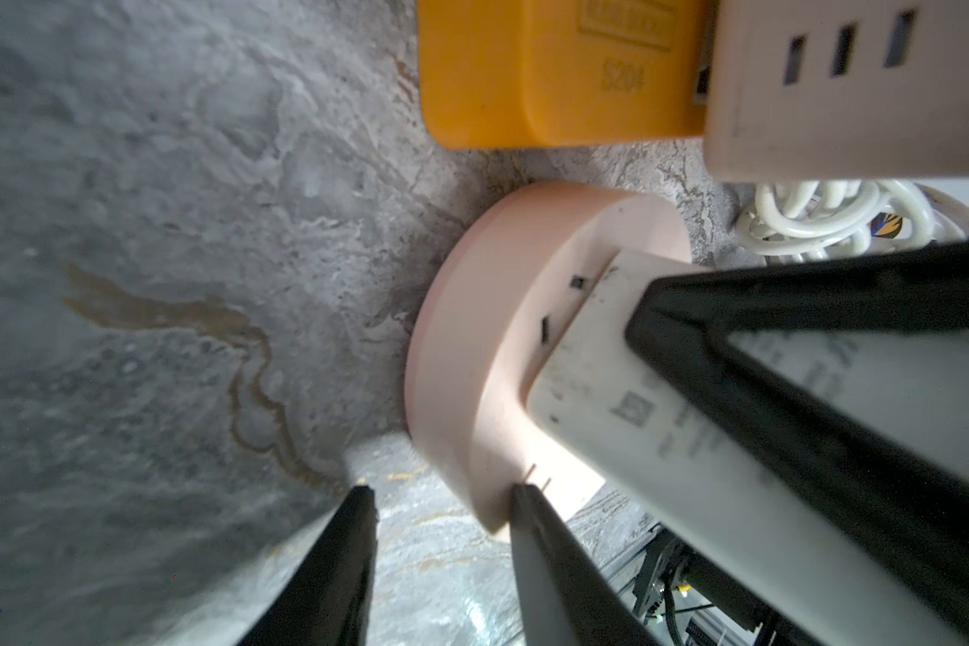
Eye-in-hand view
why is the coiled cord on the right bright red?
the coiled cord isn't red, it's white.
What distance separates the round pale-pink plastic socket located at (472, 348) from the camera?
~8.1 cm.
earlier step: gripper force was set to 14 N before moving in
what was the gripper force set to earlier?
14 N
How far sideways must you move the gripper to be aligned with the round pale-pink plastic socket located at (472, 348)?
Right: 0.6 cm.
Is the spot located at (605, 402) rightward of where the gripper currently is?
Yes.
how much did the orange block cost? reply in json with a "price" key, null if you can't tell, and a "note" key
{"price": null, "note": "can't tell the price from a photo"}
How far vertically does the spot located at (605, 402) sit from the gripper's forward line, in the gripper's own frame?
Up: 3.7 cm.
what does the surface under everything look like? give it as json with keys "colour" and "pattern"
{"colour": "grey", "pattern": "marbled, with brownish veins"}
